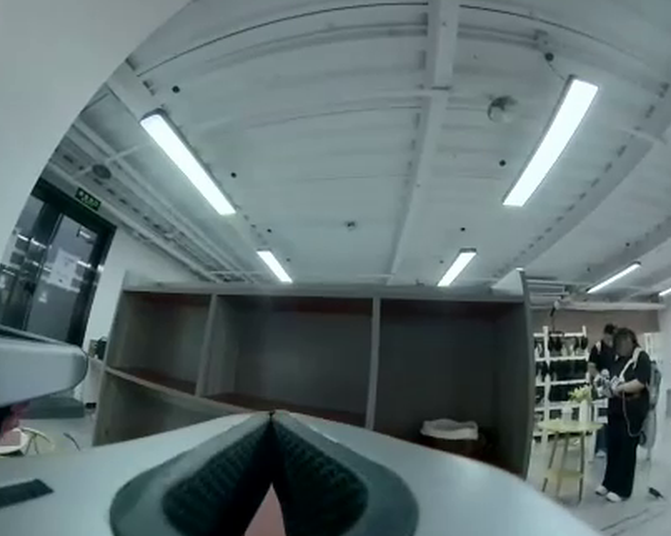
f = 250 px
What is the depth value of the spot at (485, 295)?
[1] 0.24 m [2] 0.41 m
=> [2]
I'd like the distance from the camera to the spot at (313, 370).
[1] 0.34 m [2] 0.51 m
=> [2]
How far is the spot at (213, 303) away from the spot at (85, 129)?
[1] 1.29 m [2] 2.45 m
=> [2]
